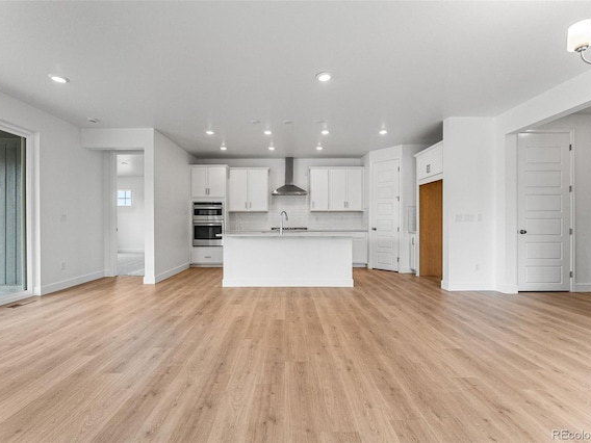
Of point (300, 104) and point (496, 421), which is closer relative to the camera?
point (496, 421)

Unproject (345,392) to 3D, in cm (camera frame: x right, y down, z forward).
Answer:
(31, 104, 181)

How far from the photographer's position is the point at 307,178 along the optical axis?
7647mm

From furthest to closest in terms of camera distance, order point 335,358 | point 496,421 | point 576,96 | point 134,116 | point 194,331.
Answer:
point 134,116
point 576,96
point 194,331
point 335,358
point 496,421

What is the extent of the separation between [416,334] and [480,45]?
8.66 feet

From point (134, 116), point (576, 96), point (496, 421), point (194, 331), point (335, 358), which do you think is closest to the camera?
point (496, 421)

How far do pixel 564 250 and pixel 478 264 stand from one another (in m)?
1.25

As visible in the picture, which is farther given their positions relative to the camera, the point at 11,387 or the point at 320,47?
the point at 320,47

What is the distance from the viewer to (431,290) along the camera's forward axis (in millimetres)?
4649

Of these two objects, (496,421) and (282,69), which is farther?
(282,69)

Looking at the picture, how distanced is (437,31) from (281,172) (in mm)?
5452

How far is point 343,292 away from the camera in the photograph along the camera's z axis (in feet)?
14.8

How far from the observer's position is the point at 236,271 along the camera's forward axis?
4923 mm

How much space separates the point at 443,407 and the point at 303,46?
9.29 ft

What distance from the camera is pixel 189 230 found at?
6902 mm

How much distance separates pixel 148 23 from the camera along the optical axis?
2.25 m

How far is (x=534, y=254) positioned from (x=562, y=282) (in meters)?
0.60

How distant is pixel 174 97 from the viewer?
368cm

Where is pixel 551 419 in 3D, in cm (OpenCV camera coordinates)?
(134, 104, 159)

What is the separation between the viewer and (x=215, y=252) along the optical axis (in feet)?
22.8

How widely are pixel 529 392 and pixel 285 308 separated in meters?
2.37

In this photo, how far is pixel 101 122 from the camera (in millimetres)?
4677

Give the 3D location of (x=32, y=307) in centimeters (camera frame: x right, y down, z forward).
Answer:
(-331, 108, 361)
